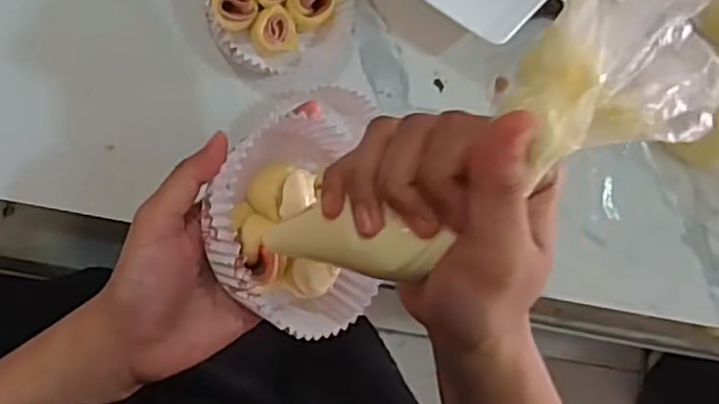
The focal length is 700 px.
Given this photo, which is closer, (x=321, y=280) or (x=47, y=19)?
(x=321, y=280)

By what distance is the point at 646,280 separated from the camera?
0.579 m

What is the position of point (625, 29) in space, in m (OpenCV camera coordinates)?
(0.077, -0.052, 0.222)

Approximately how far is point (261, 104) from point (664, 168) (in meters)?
0.320

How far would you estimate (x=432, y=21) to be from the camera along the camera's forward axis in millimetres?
497

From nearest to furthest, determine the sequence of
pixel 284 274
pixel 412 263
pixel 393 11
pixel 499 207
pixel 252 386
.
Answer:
1. pixel 499 207
2. pixel 412 263
3. pixel 284 274
4. pixel 252 386
5. pixel 393 11

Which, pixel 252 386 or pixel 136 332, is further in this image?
pixel 252 386

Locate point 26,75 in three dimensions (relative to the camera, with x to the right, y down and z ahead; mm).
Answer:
(-218, -82, 420)

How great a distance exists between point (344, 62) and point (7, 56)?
229 millimetres

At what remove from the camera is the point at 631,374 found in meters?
1.565

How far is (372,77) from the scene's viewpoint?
1.629 feet

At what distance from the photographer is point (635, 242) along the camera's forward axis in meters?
0.575

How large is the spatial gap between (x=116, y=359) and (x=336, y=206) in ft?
0.405

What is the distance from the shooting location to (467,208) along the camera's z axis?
0.777 ft

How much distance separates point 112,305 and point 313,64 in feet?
0.793

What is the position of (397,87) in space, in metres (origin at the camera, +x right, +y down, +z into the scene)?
(0.025, -0.082, 0.501)

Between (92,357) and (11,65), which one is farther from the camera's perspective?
(11,65)

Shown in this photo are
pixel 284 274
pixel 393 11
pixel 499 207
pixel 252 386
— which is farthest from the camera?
pixel 393 11

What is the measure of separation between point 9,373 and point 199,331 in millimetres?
87

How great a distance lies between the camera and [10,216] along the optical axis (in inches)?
23.48

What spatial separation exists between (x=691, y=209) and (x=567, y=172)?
3.92 inches

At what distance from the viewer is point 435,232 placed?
25.1 centimetres

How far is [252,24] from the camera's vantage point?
0.455 meters
